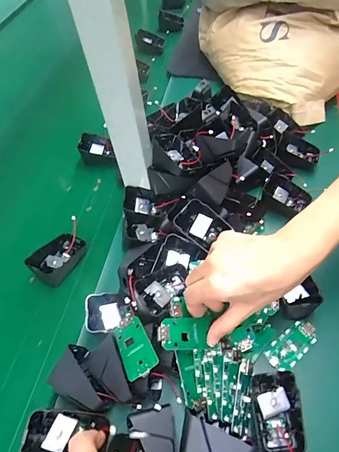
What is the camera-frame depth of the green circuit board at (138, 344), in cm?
31.6
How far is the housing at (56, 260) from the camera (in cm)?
40.6
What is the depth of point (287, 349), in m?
0.350
